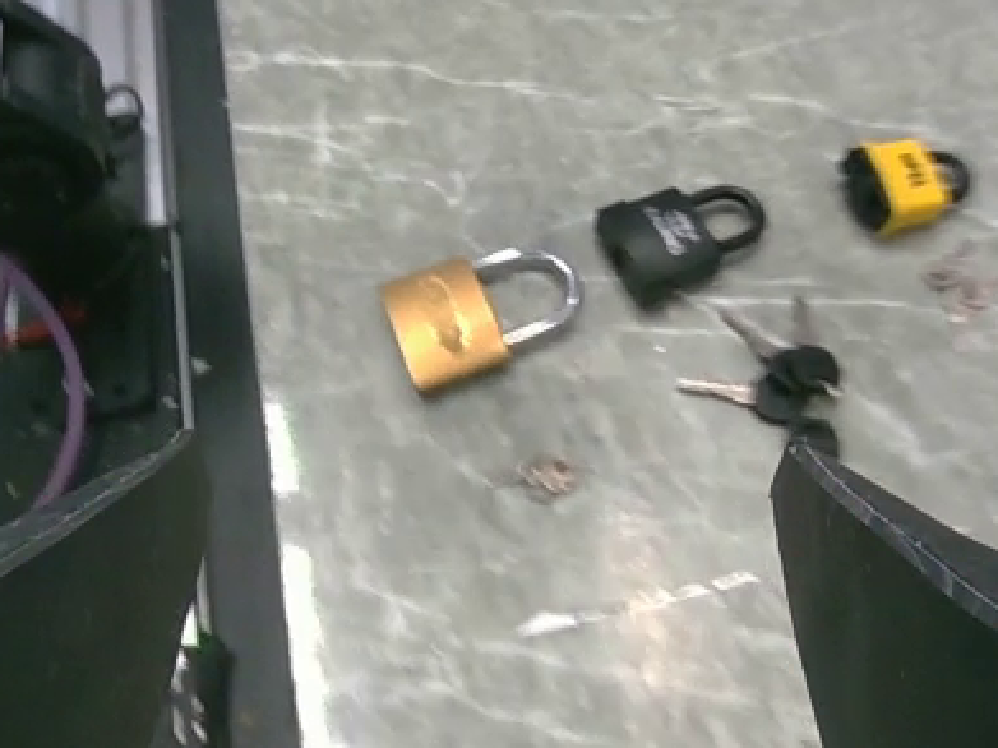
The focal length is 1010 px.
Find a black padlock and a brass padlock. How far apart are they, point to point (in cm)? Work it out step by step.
Black padlock: pixel (659, 243), depth ≈ 51.8 cm
Brass padlock: pixel (447, 333), depth ≈ 50.4 cm
Difference across the image ≈ 11.8 cm
Depth difference = 51.8 - 50.4 = 1.4 cm
Straight-line distance = √(difference across the image² + depth difference²) = √(11.8² + 1.4²) = 11.9 cm
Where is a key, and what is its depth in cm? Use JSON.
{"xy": [767, 402], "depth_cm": 49.6}
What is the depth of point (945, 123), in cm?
58.6
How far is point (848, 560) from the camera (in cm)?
11.6
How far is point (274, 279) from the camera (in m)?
0.55
